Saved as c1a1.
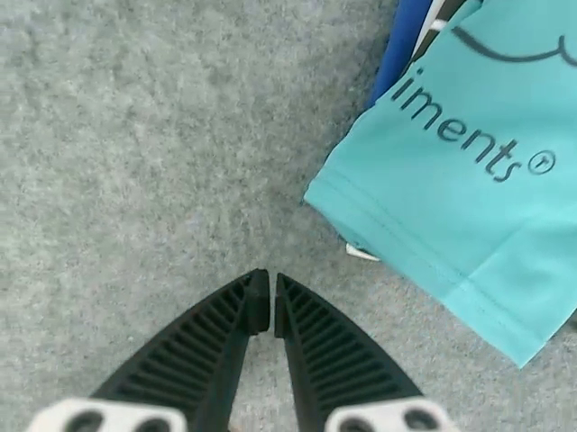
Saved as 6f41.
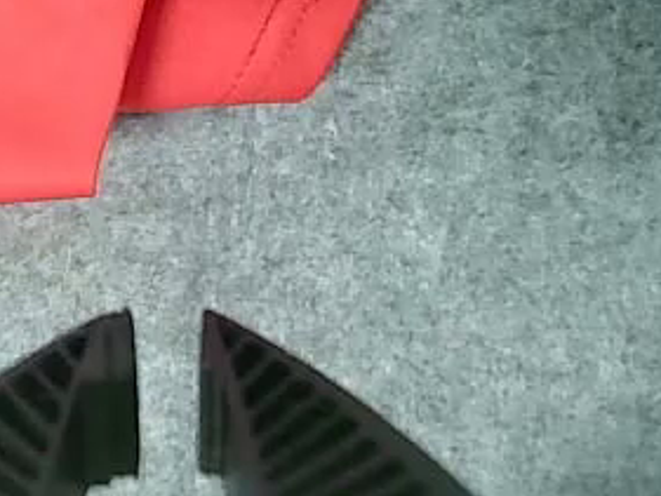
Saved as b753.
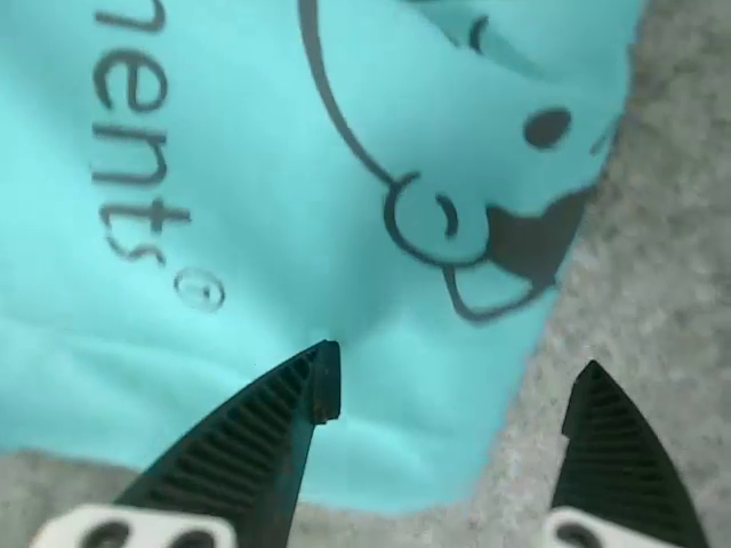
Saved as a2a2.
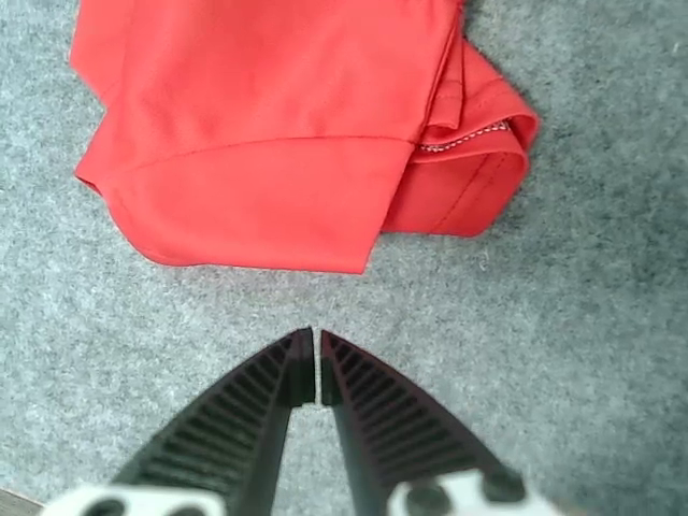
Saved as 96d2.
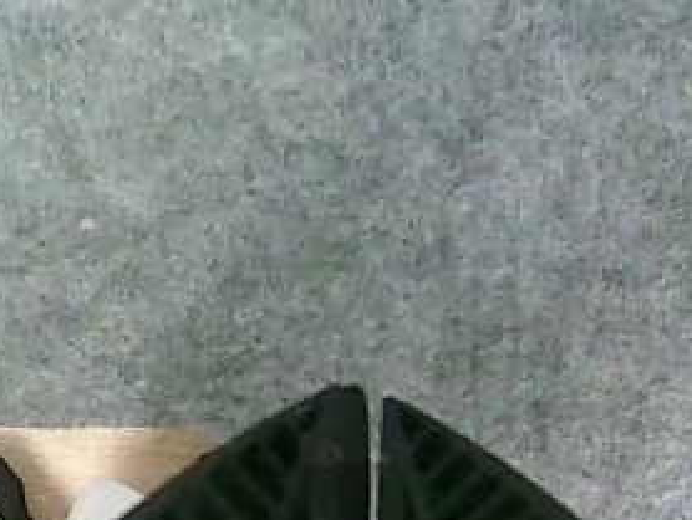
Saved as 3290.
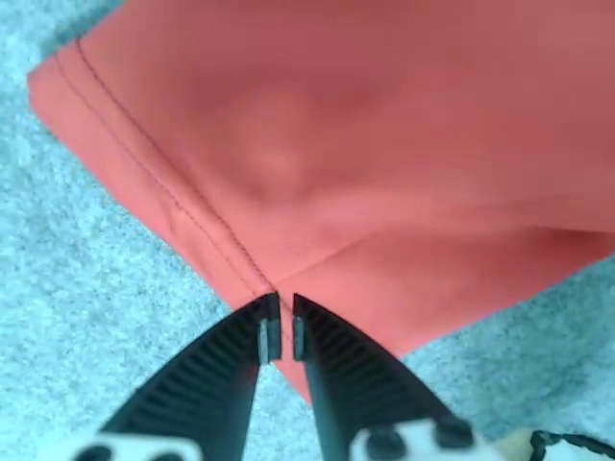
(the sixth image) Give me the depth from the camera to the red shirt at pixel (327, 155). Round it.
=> About 13 cm.
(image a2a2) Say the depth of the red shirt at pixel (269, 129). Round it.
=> It's about 20 cm away.
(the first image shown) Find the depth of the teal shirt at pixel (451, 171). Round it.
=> Somewhere near 19 cm.
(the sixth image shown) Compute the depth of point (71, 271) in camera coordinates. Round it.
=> Estimated at 15 cm.
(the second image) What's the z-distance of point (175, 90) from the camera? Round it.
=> Close to 22 cm.
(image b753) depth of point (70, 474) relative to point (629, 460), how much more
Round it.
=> Around 9 cm deeper.
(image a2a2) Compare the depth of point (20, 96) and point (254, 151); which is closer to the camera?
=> Going with point (254, 151).
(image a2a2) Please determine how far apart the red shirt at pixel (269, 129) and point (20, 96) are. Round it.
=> Estimated: 14 cm.
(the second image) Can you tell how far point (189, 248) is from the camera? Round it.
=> The depth is 25 cm.
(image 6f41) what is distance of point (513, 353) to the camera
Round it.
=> 25 cm.
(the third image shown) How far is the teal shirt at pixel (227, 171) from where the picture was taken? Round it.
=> The teal shirt at pixel (227, 171) sits about 13 cm away.
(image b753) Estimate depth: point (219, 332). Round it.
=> It's roughly 14 cm from the lens.
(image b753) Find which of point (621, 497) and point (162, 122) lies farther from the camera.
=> Point (162, 122), it's more distant.
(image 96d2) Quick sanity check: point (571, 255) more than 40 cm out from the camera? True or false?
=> false
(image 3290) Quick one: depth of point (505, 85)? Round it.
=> Depth: 13 cm.
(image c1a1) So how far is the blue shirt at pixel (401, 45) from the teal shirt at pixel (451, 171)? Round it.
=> About 7 cm.
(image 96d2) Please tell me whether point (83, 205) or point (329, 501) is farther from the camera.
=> Probably point (83, 205).
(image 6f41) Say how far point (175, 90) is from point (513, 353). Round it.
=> About 10 cm apart.
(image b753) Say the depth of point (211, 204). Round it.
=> 13 cm or so.
